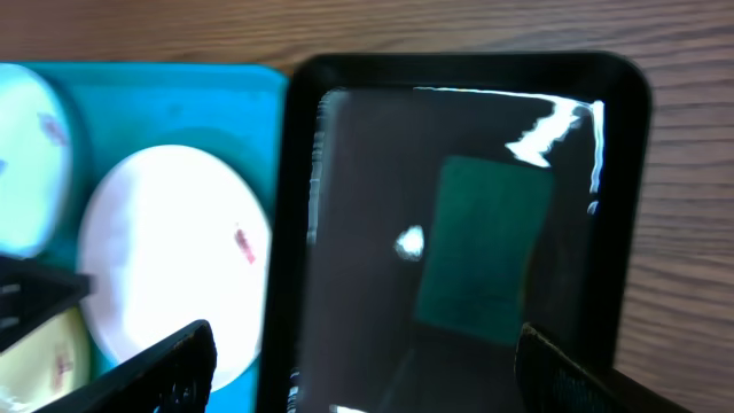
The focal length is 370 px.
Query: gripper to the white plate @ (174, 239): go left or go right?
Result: Left.
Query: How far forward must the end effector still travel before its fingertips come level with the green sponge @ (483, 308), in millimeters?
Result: 96 mm.
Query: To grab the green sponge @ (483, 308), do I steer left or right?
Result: Right.
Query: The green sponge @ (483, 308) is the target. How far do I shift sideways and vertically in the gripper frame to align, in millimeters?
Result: Right 67 mm, down 70 mm.
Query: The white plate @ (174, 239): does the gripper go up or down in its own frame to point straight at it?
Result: Down.
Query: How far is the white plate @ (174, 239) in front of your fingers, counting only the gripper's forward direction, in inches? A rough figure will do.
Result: 7 in.
